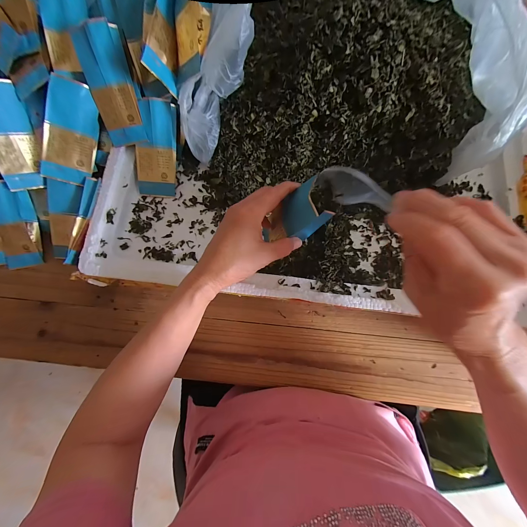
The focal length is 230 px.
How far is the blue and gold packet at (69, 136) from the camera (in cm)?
31.8
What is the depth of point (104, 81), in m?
0.295
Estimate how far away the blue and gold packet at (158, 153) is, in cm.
33.7
